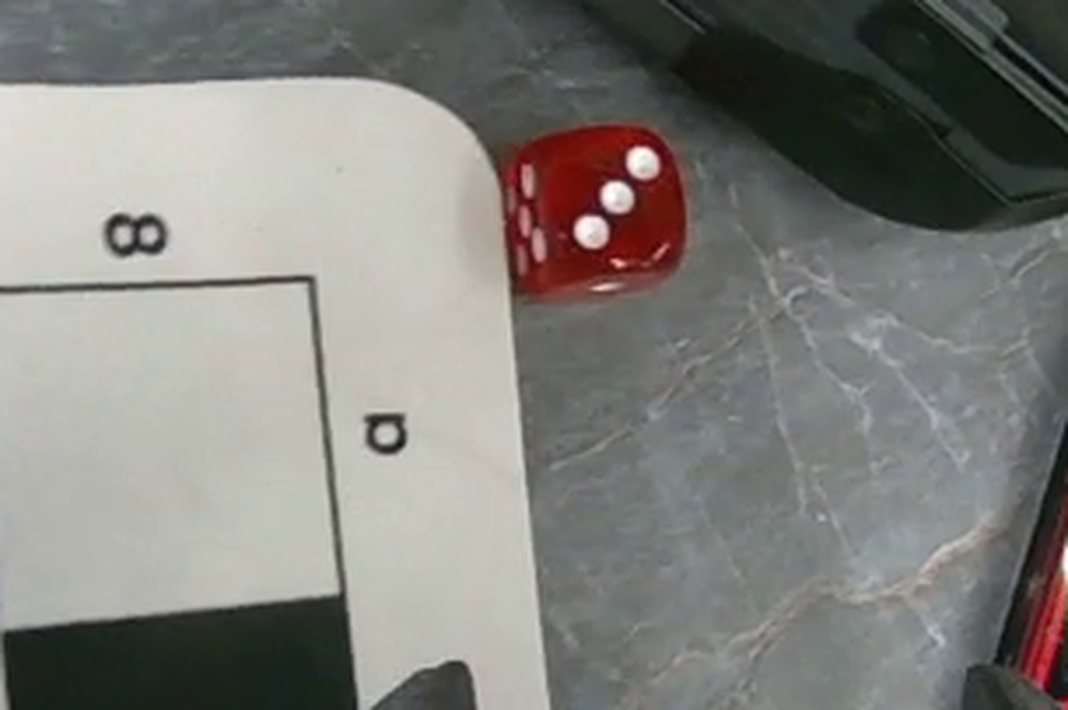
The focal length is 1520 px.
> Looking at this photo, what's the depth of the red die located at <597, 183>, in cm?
About 17.5 centimetres.
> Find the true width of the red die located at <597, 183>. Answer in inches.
About 0.8 inches.
